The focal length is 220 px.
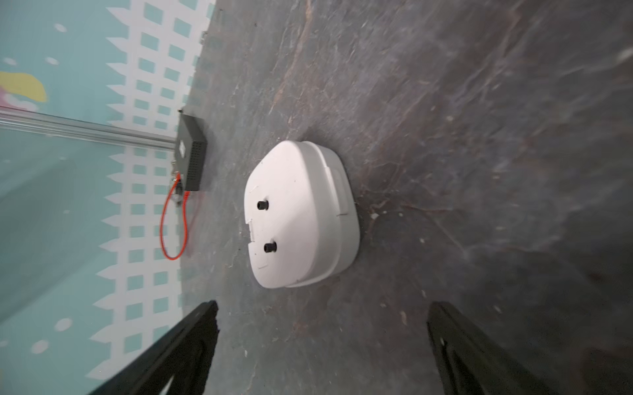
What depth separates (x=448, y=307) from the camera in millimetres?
88

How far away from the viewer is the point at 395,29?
0.133m

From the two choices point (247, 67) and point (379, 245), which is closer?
point (379, 245)

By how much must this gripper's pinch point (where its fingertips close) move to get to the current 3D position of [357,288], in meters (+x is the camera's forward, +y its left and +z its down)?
(0.048, -0.025, 0.008)

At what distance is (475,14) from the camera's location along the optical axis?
0.102 metres

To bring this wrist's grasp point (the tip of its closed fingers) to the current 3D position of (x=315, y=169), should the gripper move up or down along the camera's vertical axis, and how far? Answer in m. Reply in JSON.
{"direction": "up", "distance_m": 0.063}

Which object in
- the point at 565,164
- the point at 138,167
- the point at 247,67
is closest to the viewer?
the point at 565,164

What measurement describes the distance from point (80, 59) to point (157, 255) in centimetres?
44.1

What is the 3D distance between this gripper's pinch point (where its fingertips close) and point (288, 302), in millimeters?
114

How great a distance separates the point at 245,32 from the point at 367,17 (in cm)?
22.2

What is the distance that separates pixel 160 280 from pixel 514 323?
26.81 inches

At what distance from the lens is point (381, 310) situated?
0.130 m

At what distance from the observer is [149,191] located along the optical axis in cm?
63.1

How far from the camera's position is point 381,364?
128 mm

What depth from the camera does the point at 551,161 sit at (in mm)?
82

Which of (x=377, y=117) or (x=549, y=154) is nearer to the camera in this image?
(x=549, y=154)

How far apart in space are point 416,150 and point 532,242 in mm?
60

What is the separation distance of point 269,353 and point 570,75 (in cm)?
27.4

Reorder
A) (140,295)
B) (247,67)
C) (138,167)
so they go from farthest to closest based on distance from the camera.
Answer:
(138,167) > (140,295) > (247,67)

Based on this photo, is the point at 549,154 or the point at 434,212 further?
the point at 434,212

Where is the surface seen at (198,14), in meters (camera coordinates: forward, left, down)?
(0.464, 0.253, -0.350)

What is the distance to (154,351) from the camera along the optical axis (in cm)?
6.9

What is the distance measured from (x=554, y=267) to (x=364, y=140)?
10.3cm

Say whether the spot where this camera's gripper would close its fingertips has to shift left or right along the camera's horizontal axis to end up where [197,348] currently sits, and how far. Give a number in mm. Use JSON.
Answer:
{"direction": "left", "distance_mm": 48}

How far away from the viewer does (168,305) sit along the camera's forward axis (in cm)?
53.8

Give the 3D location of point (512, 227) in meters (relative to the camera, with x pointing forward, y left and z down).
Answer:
(0.089, -0.078, 0.013)

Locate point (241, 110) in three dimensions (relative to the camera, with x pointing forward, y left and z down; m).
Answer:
(0.297, 0.103, -0.102)
